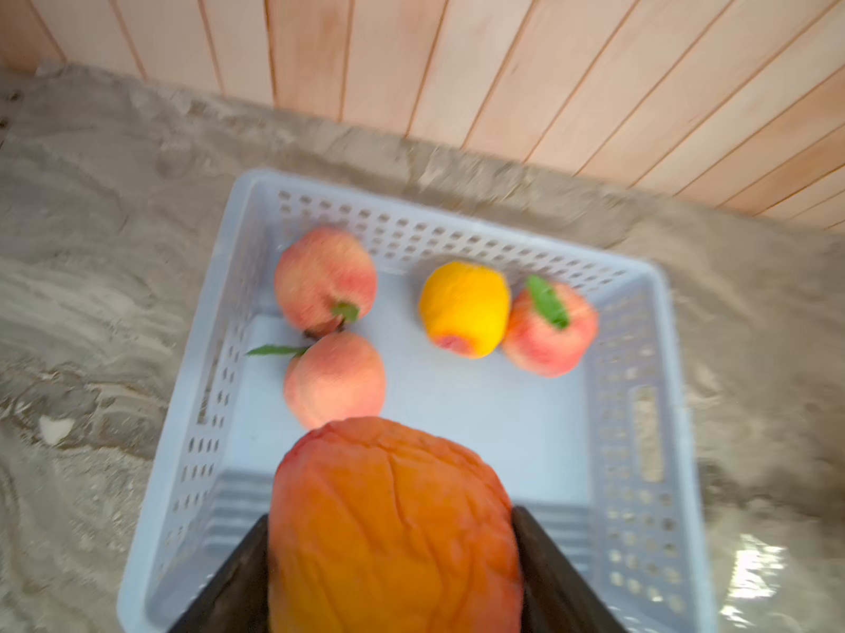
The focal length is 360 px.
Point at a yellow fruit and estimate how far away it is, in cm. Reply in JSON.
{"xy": [466, 295], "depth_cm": 26.6}
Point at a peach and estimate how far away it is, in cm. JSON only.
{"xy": [325, 271], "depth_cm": 24.1}
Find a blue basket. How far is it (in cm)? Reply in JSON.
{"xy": [582, 440], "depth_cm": 32.2}
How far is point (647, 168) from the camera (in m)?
0.410
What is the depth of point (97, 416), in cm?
25.2
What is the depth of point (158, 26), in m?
0.284
